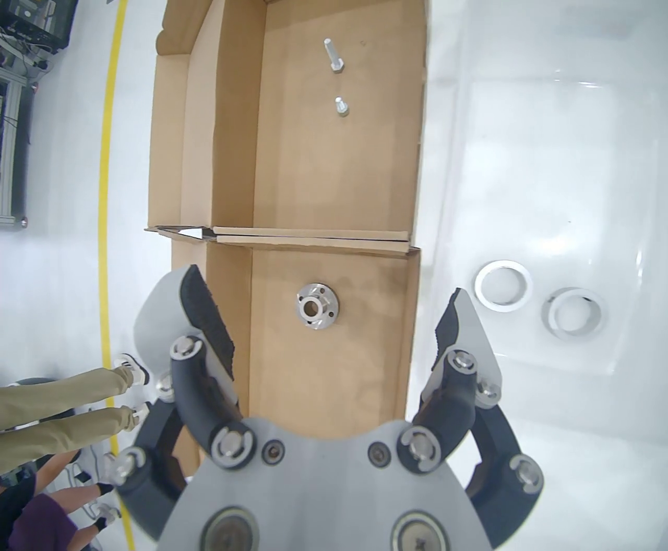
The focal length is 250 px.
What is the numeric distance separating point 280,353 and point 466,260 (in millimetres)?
247

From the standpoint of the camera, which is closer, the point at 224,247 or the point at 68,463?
the point at 224,247

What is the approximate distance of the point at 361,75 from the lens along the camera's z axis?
0.889 ft

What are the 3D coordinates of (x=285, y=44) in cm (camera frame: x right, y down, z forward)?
(-5.1, -29.7, 29.9)

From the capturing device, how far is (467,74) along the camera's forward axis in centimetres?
23.5

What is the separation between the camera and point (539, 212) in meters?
0.224

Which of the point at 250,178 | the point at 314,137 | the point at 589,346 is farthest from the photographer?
the point at 250,178

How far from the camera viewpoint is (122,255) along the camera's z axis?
144.2 cm

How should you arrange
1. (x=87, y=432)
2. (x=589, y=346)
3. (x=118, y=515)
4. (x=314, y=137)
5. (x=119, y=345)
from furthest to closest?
(x=118, y=515)
(x=119, y=345)
(x=87, y=432)
(x=314, y=137)
(x=589, y=346)

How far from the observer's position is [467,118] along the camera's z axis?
0.239 m

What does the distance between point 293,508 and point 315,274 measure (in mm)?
260

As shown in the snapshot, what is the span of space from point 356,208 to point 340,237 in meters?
0.075

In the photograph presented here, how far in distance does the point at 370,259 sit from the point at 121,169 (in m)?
1.797

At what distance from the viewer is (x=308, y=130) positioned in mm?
298

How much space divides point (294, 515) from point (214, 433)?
0.028 m

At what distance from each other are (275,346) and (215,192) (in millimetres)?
205

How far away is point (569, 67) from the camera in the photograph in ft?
0.673

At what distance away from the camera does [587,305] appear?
0.700 ft

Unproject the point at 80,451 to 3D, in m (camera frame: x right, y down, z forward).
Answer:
(-1.916, 1.346, 1.756)

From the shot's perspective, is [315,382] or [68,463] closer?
[315,382]

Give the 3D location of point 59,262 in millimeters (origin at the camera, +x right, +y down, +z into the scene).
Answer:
(-1920, -122, 1676)

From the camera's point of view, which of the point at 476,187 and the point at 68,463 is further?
the point at 68,463

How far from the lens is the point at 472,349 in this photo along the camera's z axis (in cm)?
8.6
